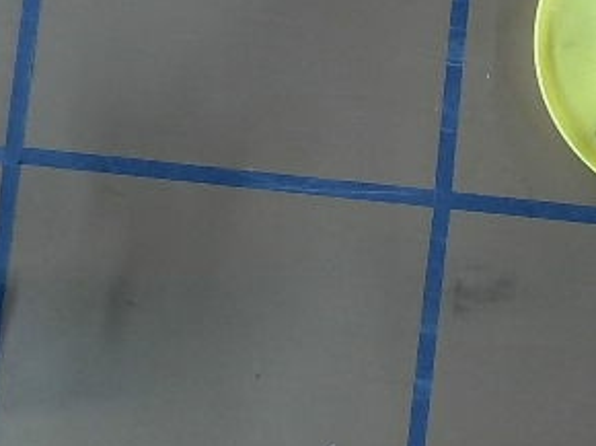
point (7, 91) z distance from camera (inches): 21.6
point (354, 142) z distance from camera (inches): 20.9
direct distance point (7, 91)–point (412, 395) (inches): 11.2
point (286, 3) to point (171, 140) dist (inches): 4.0
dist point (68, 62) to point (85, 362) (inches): 6.6
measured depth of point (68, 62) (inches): 21.4
